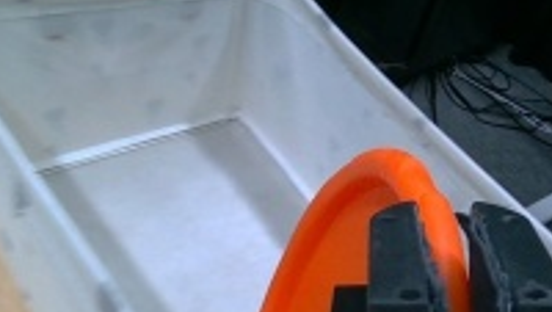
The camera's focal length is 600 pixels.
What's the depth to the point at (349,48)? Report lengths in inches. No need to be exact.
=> approx. 20 in
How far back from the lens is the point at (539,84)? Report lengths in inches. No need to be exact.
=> approx. 85 in
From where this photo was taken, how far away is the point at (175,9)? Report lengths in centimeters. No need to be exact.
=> approx. 55 cm
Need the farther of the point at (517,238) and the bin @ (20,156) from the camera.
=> the bin @ (20,156)
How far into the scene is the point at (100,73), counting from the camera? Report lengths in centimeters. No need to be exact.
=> approx. 56 cm
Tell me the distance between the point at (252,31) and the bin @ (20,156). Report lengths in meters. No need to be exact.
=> approx. 0.31 m
